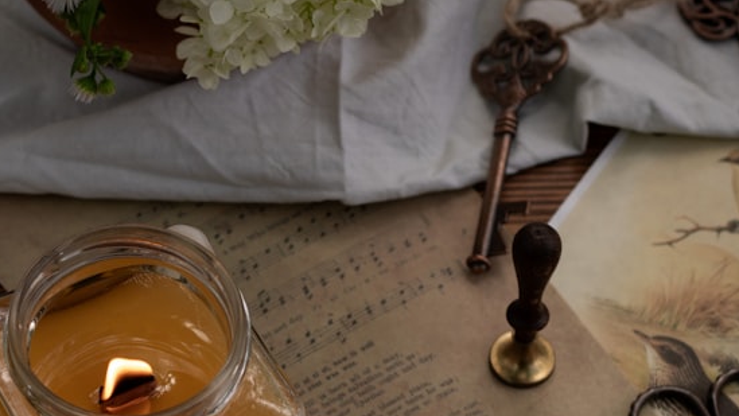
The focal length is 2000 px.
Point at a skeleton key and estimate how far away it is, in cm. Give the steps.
Pixel: (510, 92)
Edge pixels: (475, 272), (529, 19)
Size in the image = sqrt((529 - 475)^2 + (272 - 19)^2) = 259 px
Actual size ≈ 8.3 cm
Depth = focal length * actual size / size in the image = 2000 * 8.3 / 259 = 64.1 cm
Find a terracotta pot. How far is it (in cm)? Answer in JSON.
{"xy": [121, 6], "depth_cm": 59.0}
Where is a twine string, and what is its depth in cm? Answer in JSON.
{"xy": [610, 6], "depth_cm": 64.9}
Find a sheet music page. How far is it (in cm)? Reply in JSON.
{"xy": [378, 397], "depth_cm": 59.7}
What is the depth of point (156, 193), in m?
0.623
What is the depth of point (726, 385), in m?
0.592
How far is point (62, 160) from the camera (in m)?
0.624
